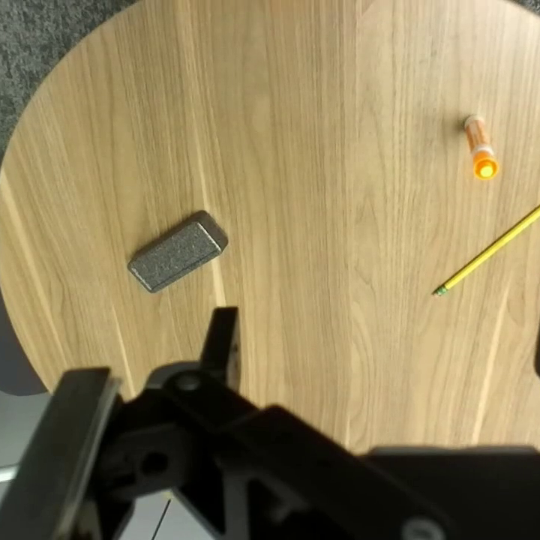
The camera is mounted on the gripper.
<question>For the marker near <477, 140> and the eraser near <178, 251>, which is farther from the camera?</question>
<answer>eraser</answer>
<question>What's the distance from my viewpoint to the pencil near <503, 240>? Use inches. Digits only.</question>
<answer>23.2</answer>
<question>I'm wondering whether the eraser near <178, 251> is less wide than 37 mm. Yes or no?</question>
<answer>No.</answer>
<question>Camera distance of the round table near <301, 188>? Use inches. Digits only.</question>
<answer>24.1</answer>
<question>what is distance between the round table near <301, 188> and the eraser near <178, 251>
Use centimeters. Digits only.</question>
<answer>16.7</answer>
